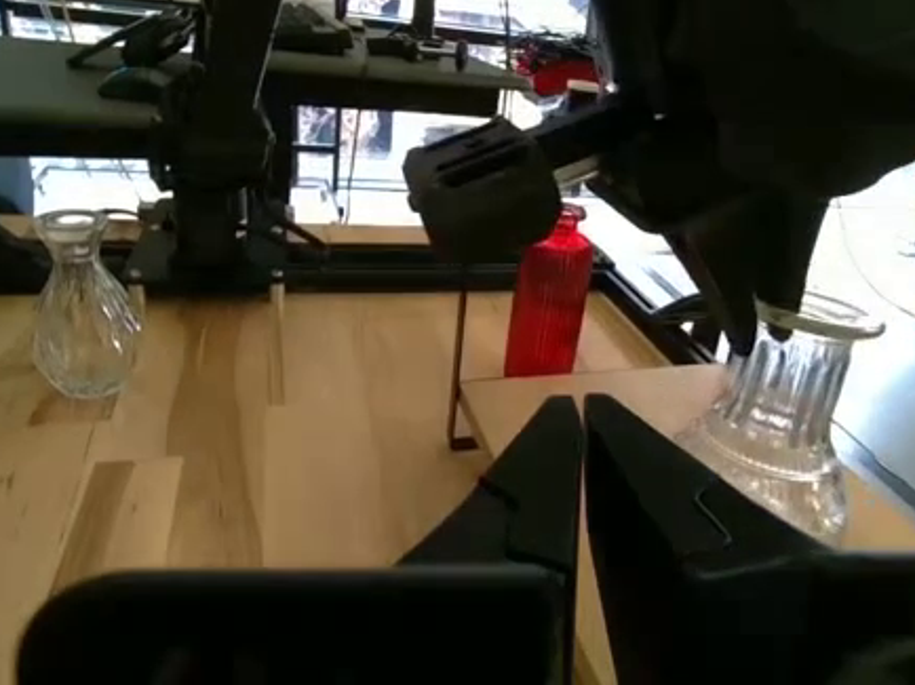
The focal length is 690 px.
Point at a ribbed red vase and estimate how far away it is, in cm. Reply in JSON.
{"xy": [549, 296], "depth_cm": 48.1}
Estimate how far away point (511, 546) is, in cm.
6.1
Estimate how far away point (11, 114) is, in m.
0.811
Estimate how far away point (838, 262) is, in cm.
371.3
